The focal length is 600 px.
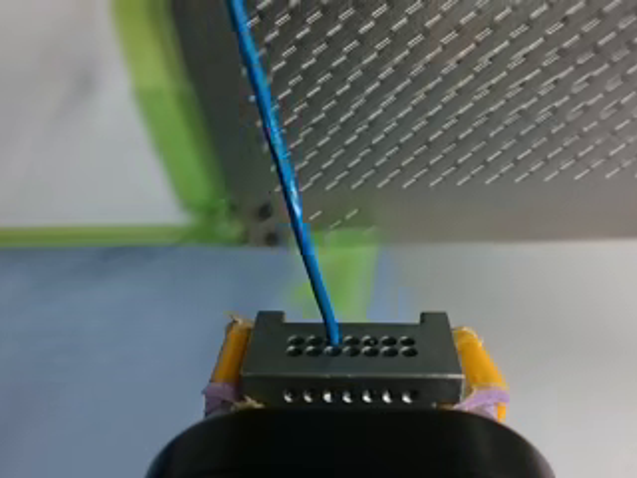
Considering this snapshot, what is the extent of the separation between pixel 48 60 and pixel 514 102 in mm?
317

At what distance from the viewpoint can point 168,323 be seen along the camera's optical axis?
66.8 cm

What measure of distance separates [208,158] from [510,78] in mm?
225

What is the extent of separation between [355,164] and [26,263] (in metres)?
0.38

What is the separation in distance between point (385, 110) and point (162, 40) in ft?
0.50

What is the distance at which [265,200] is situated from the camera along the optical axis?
48.3cm

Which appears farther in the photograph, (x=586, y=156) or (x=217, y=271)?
(x=217, y=271)

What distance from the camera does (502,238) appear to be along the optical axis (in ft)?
1.55

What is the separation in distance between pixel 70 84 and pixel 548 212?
0.36 m

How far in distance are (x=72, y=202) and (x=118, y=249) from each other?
115 millimetres

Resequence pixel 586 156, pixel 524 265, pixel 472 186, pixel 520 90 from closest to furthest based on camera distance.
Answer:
pixel 520 90 → pixel 586 156 → pixel 472 186 → pixel 524 265

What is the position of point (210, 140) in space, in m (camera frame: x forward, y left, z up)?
(0.449, 0.080, 0.073)

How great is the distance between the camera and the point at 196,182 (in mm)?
481

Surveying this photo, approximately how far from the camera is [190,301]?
664mm

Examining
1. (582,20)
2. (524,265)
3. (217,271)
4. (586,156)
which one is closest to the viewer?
(582,20)

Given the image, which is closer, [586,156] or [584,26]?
[584,26]

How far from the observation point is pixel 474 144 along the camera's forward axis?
41.5 centimetres

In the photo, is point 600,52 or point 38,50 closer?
point 600,52

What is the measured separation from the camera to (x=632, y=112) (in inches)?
14.97

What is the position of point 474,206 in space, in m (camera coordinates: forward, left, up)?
(0.454, -0.120, 0.025)

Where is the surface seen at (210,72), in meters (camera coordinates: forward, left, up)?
(0.409, 0.072, 0.111)

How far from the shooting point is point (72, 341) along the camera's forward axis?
0.68 metres

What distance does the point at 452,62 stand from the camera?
376mm
